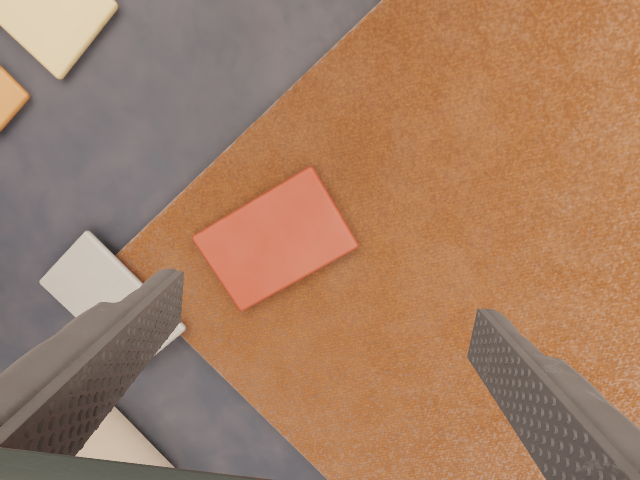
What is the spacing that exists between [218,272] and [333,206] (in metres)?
0.133

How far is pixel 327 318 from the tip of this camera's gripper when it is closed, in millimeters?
277

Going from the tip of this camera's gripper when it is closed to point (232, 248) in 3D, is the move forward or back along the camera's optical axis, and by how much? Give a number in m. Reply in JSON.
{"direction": "forward", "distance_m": 0.251}

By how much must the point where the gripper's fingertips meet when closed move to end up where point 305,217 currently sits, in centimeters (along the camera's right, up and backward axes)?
(-1.7, 5.5, -24.0)

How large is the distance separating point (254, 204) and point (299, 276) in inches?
3.29

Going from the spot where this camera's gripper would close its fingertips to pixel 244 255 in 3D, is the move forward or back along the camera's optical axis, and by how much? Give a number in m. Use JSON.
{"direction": "forward", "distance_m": 0.252}

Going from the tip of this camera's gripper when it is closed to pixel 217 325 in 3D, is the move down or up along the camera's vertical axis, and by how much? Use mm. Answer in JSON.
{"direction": "down", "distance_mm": 56}

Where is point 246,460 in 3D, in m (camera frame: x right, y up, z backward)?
(-0.085, -0.256, -0.540)

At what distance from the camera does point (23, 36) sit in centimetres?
42.8

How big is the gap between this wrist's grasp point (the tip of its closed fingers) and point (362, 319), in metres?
0.279

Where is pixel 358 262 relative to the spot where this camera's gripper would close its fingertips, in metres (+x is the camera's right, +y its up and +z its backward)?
(0.035, 0.011, -0.257)

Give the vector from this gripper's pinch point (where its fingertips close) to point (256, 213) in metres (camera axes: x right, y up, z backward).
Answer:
(-0.065, 0.059, -0.241)

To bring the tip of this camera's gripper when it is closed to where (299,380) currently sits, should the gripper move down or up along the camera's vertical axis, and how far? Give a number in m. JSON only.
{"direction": "down", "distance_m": 0.117}

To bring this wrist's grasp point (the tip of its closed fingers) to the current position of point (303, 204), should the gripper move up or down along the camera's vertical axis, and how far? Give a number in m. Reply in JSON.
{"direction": "up", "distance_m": 0.067}

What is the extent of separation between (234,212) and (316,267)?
0.096 m

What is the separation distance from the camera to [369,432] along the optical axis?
0.509m

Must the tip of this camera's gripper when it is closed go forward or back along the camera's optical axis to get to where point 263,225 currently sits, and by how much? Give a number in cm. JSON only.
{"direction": "forward", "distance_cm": 24.4}

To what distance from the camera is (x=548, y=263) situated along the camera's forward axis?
0.454 meters

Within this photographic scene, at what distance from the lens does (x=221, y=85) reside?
0.438 metres

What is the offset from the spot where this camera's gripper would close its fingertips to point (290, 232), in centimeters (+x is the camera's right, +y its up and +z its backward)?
(-3.2, 4.0, -24.4)
